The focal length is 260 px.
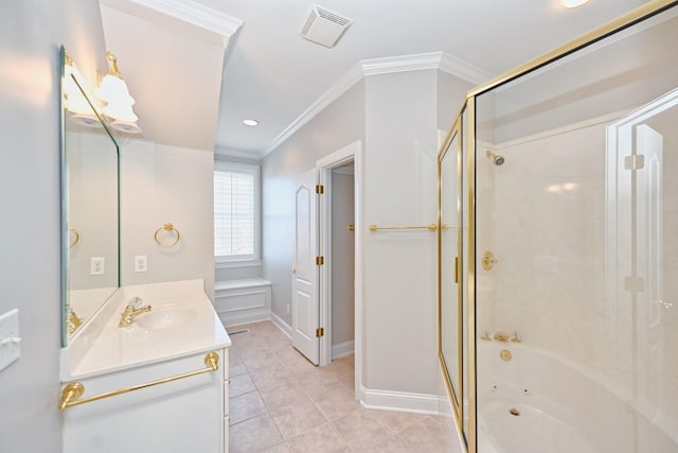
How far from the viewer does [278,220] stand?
3623 mm

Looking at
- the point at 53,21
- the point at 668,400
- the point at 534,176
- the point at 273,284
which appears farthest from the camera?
the point at 273,284

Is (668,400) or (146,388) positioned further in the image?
(668,400)

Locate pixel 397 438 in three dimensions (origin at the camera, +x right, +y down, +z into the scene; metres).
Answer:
(0.38, 1.38, 1.67)

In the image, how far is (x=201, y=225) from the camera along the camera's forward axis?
2.16 meters

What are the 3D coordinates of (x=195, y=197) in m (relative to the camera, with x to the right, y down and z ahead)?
(-1.19, -0.24, 2.13)

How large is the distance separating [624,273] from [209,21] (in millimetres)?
2817

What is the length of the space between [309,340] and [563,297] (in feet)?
7.10

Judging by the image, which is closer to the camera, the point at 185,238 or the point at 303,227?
the point at 185,238

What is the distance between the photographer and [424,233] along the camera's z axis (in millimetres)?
1926

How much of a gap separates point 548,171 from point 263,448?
2622 mm

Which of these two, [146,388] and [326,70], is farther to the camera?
[326,70]

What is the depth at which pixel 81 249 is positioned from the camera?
1.10 meters

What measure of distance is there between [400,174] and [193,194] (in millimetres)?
1687

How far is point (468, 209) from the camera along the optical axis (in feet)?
4.20

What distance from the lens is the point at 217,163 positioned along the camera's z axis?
394 cm

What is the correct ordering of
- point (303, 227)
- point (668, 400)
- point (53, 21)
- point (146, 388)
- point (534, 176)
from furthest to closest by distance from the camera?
point (303, 227)
point (534, 176)
point (668, 400)
point (146, 388)
point (53, 21)

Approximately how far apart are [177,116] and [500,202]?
245cm

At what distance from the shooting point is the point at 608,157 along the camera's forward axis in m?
1.54

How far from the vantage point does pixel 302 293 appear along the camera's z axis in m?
2.83

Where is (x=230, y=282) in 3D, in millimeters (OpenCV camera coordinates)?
(-1651, 854, 3908)

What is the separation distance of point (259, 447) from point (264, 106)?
2835 millimetres

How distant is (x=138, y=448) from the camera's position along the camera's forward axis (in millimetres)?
1033
